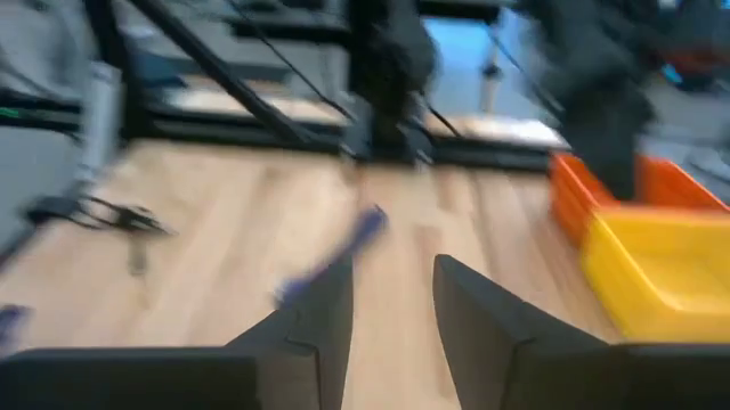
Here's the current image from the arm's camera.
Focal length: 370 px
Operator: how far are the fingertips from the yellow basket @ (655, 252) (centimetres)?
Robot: It's 41.8 cm.
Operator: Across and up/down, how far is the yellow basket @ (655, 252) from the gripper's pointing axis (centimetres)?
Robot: It's 30.5 cm right and 12.8 cm down in the gripper's frame.
